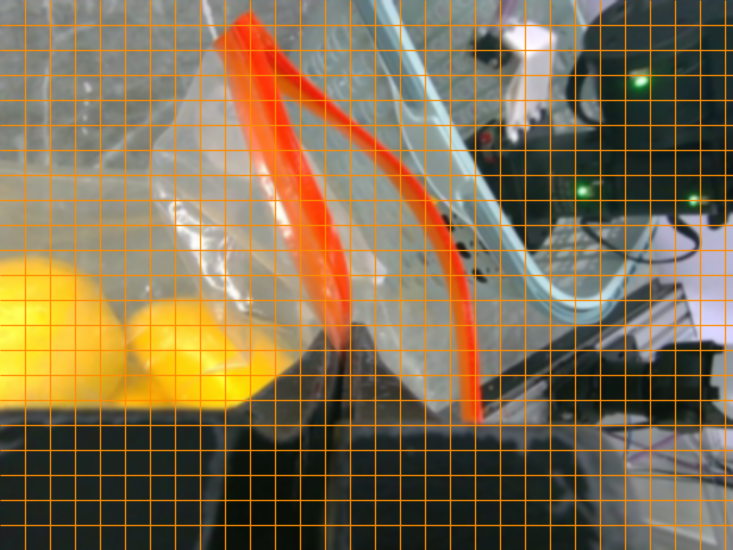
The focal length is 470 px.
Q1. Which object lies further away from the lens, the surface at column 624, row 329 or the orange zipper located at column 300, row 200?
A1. surface at column 624, row 329

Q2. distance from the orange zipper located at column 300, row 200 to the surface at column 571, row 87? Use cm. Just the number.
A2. 22.1

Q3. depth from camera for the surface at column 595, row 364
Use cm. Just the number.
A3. 56.7

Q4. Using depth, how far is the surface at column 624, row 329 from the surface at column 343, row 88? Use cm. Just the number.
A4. 53.9

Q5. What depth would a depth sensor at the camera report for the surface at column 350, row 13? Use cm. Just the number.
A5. 26.1

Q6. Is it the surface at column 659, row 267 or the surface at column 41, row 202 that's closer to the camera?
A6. surface at column 41, row 202

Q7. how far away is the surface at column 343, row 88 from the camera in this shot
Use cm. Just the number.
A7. 30.1

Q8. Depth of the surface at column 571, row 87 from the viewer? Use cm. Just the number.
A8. 26.4

